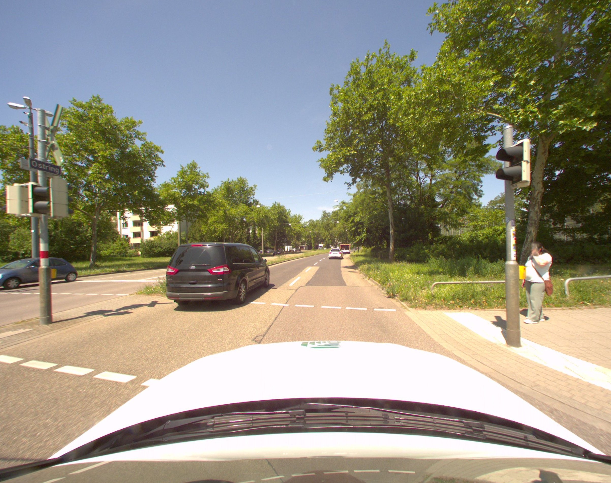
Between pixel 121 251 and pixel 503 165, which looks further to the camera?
pixel 121 251

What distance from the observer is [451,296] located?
5.76m

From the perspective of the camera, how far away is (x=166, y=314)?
5.64 metres

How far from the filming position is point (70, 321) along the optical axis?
5278 millimetres

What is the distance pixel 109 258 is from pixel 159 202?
23.8m

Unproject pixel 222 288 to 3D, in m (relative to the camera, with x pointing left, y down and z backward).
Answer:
(1.82, 1.04, -5.57)

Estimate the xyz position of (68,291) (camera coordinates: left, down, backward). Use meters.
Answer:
(8.73, 1.84, -9.60)

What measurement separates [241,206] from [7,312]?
41802mm

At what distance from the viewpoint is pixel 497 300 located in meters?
5.34

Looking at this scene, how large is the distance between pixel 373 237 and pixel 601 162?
19245 mm

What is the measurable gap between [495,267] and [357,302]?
19.6 ft

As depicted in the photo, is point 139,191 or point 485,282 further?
point 139,191

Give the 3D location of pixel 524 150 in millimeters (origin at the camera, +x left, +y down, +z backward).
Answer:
(-2962, -1218, -3208)

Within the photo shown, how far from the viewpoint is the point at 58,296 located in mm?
8437

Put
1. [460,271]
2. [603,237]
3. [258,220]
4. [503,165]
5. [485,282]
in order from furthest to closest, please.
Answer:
[258,220] > [603,237] > [460,271] > [485,282] > [503,165]

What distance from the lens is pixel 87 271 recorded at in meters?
18.6

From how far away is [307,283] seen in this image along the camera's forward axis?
10.2 meters

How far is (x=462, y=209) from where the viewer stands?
2315cm

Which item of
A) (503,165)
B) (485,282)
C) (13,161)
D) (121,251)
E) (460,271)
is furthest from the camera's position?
(121,251)

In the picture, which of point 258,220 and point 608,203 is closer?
point 608,203

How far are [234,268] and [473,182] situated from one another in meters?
22.0

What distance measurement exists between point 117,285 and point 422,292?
1168cm

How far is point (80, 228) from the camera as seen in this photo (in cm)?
3512
